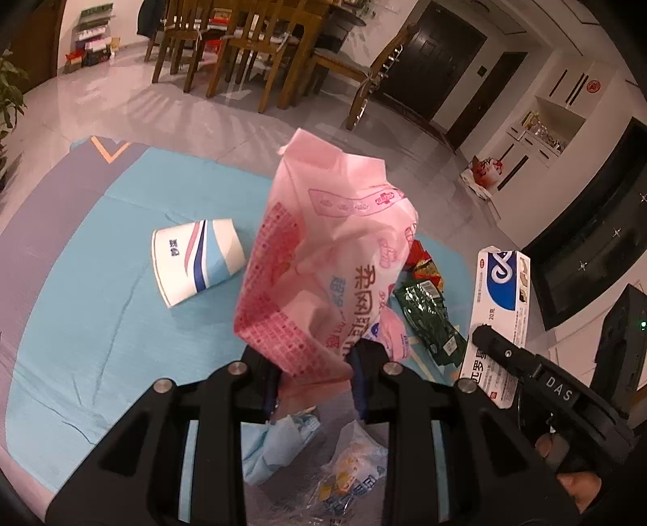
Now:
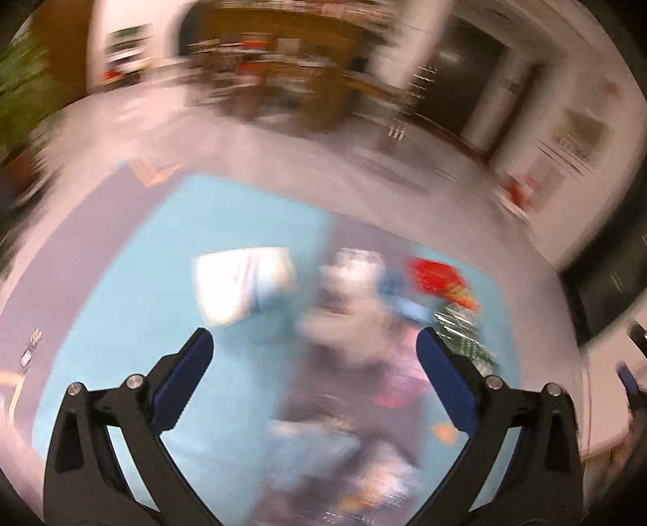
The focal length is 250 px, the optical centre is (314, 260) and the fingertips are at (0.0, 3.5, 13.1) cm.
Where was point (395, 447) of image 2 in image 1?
[363, 430]
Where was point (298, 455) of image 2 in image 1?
[267, 442]
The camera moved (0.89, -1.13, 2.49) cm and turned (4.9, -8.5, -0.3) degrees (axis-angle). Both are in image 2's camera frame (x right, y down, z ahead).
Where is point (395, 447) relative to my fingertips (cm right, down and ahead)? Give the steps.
In image 1: (363, 430)
Lens distortion: too large to triangulate
Estimated depth ≈ 21.0 cm
Right of the camera ≈ 9.1 cm
Down from the camera ≈ 20.9 cm
Offset = (right, down, depth) - fingertips = (9.1, 20.9, 21.0) - (0.0, 3.5, 13.1) = (9.1, 17.4, 7.9) cm
Between the fingers? no
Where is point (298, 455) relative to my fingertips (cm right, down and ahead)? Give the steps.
In image 1: (267, 442)
Lens distortion: too large to triangulate
Estimated depth ≈ 18.8 cm
Right of the camera ≈ -1.5 cm
Down from the camera ≈ 19.0 cm
Offset = (right, down, depth) - fingertips = (-1.5, 19.0, 18.8) - (0.0, 3.5, 13.1) = (-1.5, 15.5, 5.7) cm
Between the fingers? no
